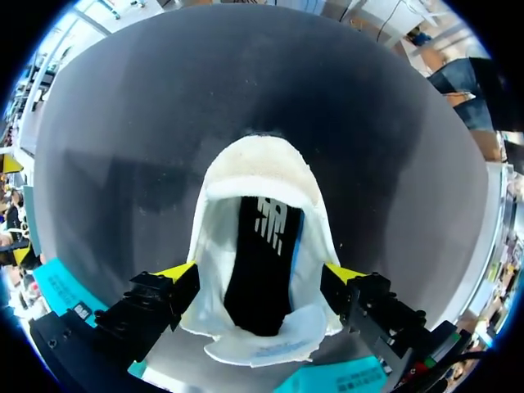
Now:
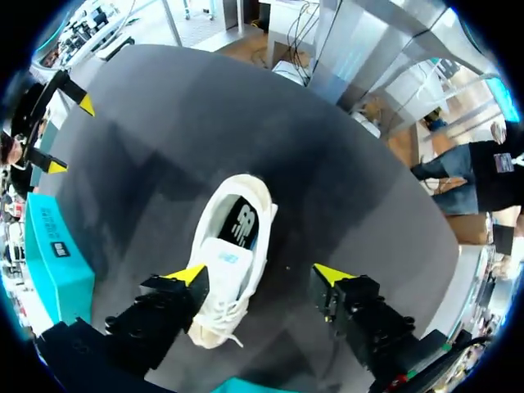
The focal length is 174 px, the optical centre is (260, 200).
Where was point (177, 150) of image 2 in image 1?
[137, 142]
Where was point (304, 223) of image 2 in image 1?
[349, 176]
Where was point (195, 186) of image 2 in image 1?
[176, 179]
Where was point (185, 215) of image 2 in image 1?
[181, 223]
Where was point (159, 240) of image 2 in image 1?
[166, 265]
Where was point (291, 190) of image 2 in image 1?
[316, 133]
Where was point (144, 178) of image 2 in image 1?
[116, 198]
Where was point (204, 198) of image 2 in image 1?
[195, 190]
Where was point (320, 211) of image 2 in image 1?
[363, 152]
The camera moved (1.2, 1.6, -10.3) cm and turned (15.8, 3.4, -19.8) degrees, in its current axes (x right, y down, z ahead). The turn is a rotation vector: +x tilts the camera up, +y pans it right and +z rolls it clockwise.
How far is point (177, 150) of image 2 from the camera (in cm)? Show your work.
In image 1: (137, 142)
Lens distortion: too large to triangulate
Depth ≈ 29.1 cm
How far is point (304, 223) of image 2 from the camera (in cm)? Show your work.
In image 1: (349, 176)
Lens distortion: too large to triangulate
Depth ≈ 28.4 cm
